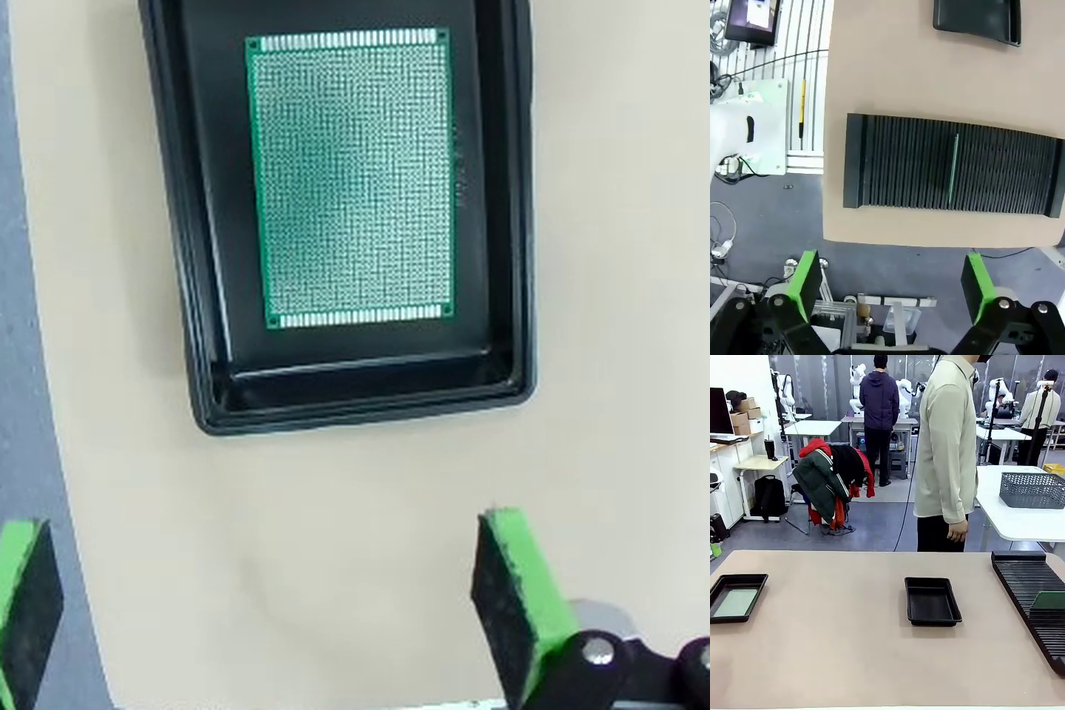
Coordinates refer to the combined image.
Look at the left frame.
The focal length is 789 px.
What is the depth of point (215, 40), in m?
0.29
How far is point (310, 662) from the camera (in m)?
0.40
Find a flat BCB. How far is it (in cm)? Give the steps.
Location: (353, 178)
Endpoints: (346, 31), (362, 322)
Apparent size = √((362 - 346)² + (322 - 31)²) = 291 px
Real size ≈ 11.9 cm
Depth = focal length × real size / apparent size = 789 × 11.9 / 291 = 32.3 cm
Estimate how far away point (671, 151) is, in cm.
30.6
